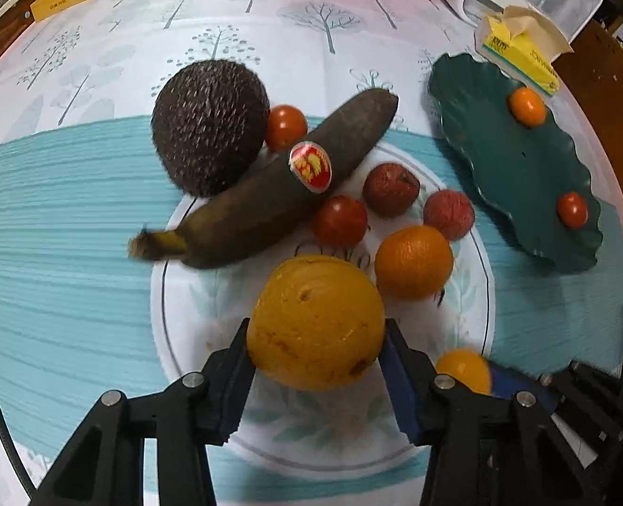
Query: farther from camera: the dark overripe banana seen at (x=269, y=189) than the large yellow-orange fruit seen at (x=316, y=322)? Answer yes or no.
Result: yes
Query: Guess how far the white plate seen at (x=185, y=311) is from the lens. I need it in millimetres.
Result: 128 millimetres
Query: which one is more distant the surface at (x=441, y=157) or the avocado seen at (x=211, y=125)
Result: the surface at (x=441, y=157)
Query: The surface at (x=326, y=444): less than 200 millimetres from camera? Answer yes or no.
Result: yes
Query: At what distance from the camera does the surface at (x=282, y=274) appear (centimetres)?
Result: 10.0 centimetres
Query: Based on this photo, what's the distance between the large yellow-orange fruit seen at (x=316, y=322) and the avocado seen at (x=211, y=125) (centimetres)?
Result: 8.8 centimetres
